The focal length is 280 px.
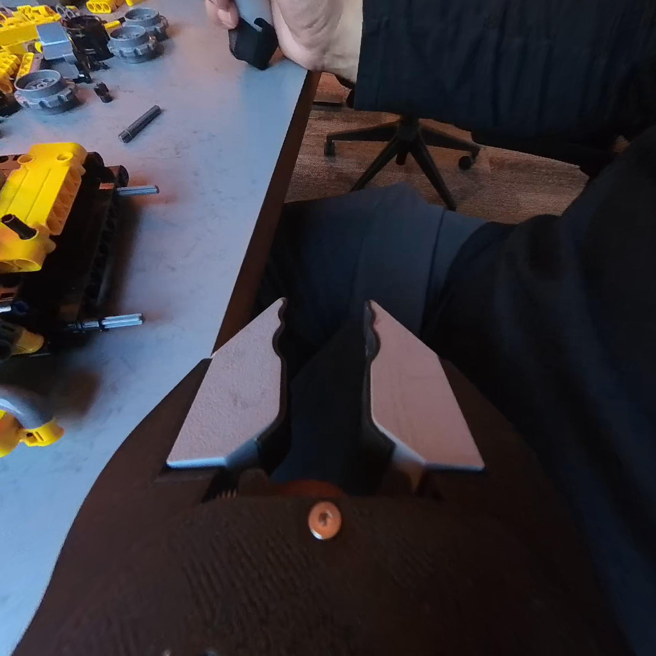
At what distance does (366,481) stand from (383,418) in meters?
0.123

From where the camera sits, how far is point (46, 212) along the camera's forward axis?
0.112 metres

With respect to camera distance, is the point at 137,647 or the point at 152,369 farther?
the point at 152,369

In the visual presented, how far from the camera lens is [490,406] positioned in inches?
3.03

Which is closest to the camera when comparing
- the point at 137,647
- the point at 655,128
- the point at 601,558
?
the point at 137,647

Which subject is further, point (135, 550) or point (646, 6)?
point (646, 6)

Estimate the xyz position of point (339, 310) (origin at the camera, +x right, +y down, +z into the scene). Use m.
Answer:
(0.012, -0.019, 0.292)

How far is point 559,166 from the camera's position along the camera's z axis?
4.082 feet

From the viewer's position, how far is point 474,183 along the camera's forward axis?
1.182 m

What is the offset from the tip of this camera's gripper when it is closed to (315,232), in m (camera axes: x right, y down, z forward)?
(-0.014, -0.091, 0.153)

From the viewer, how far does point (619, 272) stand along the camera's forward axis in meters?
0.122

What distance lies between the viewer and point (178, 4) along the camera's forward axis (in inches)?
11.86

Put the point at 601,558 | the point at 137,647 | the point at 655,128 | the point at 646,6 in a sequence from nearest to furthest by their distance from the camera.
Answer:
the point at 137,647
the point at 601,558
the point at 655,128
the point at 646,6

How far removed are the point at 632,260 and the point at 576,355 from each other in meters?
0.048

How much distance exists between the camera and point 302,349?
277 mm

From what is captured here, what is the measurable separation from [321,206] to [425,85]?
0.142m

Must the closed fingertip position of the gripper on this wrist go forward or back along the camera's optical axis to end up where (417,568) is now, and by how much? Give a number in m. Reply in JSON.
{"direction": "back", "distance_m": 0.108}

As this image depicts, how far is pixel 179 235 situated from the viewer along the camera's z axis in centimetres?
15.1

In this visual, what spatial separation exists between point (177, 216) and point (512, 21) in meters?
0.266

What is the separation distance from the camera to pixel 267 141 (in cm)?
18.9

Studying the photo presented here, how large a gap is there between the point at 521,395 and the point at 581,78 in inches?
9.79

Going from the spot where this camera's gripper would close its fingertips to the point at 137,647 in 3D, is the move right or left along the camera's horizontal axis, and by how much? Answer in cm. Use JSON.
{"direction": "left", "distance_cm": 2.5}

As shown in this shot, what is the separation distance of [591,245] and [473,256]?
10.2cm

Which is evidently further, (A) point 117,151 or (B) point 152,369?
(A) point 117,151

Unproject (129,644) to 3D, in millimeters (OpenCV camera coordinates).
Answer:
(-27, 43, 37)

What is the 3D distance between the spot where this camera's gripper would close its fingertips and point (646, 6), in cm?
28.7

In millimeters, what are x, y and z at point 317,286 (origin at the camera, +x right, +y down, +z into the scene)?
(-11, -44, 297)
